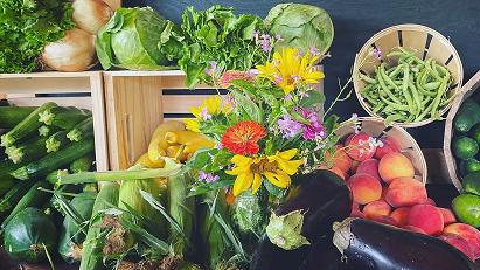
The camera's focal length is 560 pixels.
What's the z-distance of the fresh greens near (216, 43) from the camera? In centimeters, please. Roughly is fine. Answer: approximately 111 cm
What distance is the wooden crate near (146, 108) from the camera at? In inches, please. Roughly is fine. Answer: approximately 51 in
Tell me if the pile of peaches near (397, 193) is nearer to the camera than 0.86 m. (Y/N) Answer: N
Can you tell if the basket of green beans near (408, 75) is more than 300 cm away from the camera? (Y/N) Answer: N
